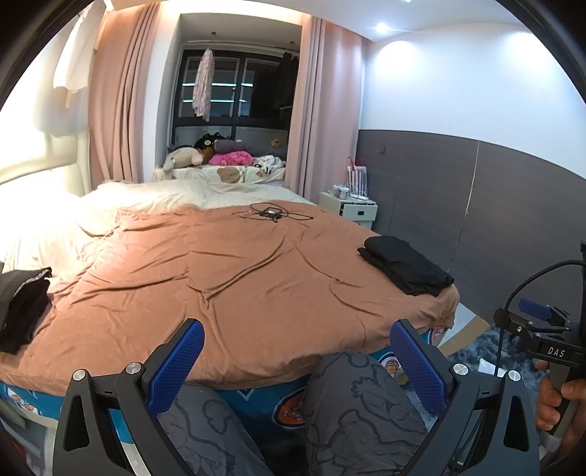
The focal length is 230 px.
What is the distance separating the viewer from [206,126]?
6.830 ft

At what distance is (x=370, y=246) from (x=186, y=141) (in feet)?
7.647

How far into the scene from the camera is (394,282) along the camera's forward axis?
615 mm

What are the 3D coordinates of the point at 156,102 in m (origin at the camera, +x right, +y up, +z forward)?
(-1.006, 1.104, 1.133)

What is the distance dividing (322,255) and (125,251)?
0.679 meters

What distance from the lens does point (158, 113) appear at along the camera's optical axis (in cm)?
122.9

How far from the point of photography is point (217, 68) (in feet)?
5.876

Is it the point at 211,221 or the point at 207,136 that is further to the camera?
the point at 207,136

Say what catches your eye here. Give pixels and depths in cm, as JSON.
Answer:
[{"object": "rumpled brown cotton cover", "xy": [234, 278], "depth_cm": 55.6}]

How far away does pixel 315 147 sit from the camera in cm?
177.3

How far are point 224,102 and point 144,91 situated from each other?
120.1cm

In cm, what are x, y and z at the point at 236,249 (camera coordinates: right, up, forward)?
(-18.6, 1.4, 71.1)

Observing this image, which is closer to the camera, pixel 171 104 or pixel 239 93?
pixel 171 104

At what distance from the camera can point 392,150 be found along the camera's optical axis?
5.213 feet

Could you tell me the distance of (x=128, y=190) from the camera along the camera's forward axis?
3.353 feet

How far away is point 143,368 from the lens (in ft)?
0.203

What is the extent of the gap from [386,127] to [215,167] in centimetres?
149.3

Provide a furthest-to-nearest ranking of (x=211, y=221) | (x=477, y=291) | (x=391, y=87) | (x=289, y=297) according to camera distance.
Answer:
(x=391, y=87)
(x=477, y=291)
(x=211, y=221)
(x=289, y=297)
